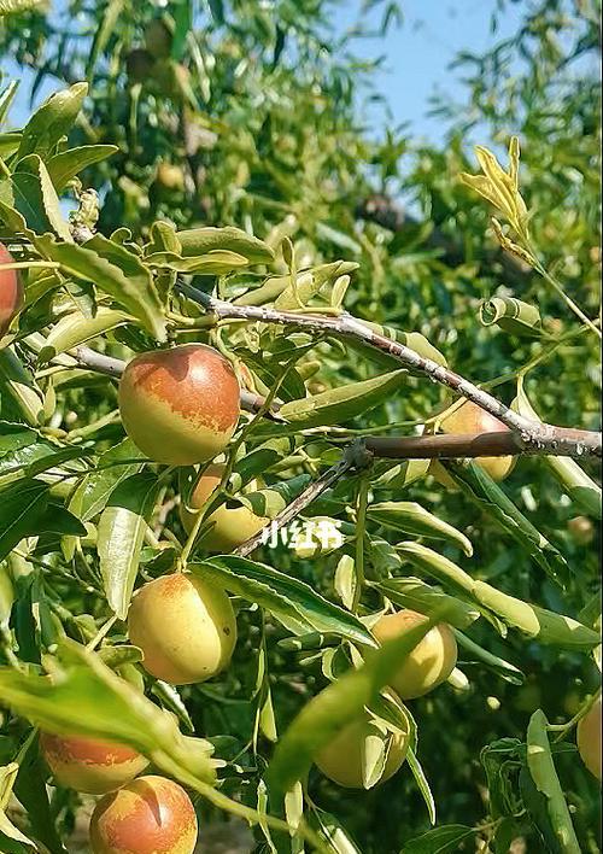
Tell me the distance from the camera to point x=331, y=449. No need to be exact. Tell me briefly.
Approximately 25 in.
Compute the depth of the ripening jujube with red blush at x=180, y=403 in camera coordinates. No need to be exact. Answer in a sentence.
Its depth is about 21 in.
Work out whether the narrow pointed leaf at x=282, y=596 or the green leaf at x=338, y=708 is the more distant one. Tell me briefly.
Looks like the narrow pointed leaf.
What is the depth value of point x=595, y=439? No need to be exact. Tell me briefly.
Estimated at 20 in.
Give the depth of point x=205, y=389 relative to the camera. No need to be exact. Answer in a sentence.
I'd estimate 21 in.
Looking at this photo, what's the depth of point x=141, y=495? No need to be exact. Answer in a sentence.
The depth is 22 in.
